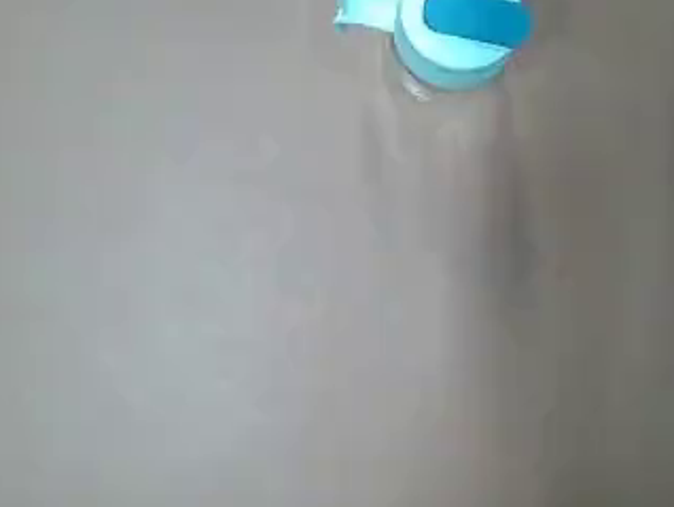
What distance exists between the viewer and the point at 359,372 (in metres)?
0.64

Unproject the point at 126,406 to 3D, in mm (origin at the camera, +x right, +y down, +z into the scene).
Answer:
(-161, 119, 655)

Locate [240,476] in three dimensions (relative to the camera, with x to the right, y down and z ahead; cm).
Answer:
(-7.5, 17.7, 65.7)

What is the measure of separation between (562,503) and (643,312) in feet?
0.56

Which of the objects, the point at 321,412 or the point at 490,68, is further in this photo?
the point at 321,412

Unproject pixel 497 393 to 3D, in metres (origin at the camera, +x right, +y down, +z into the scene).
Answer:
(0.126, 0.110, 0.633)

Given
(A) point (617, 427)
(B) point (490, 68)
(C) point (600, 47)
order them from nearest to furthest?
(B) point (490, 68), (C) point (600, 47), (A) point (617, 427)

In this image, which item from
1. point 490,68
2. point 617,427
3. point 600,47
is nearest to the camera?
point 490,68

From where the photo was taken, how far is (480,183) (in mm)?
611

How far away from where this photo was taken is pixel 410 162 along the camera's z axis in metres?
0.61

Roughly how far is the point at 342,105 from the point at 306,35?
0.06 meters

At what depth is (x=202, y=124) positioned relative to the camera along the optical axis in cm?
61.9

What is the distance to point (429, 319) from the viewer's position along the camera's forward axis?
0.63 metres

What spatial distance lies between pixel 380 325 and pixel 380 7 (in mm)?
260

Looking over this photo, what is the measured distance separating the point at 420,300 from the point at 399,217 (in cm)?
6.5

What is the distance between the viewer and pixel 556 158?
1.981ft

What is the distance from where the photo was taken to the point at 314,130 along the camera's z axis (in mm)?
614

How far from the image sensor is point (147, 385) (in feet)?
2.13

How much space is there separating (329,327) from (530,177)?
0.19m

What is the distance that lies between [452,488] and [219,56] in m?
0.38

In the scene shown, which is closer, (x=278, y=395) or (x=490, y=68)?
(x=490, y=68)

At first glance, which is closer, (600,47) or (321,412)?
(600,47)

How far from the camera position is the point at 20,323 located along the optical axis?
0.65 meters
